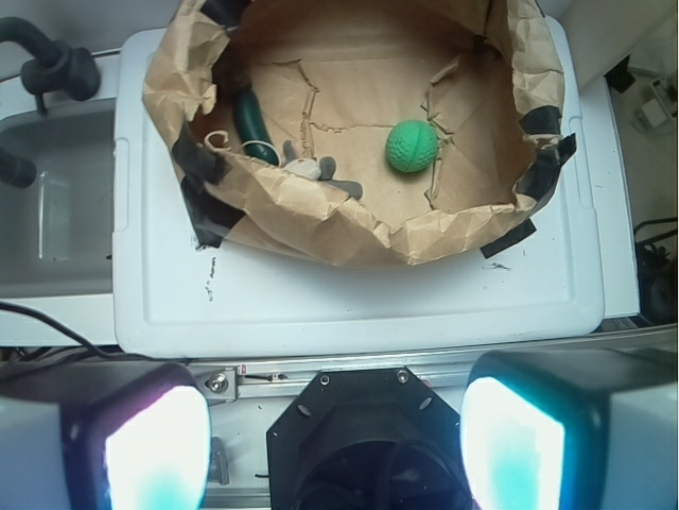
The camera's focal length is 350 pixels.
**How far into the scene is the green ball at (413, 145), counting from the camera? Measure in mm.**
about 265 millimeters

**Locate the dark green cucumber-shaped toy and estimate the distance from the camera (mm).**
(253, 121), 294 millimeters

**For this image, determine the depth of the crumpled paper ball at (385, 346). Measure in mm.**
no crumpled paper ball visible

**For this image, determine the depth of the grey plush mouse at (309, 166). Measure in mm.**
about 265 millimeters

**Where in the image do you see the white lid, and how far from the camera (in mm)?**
(350, 303), 292 millimeters

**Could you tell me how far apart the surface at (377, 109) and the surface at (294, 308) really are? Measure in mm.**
about 186 millimeters

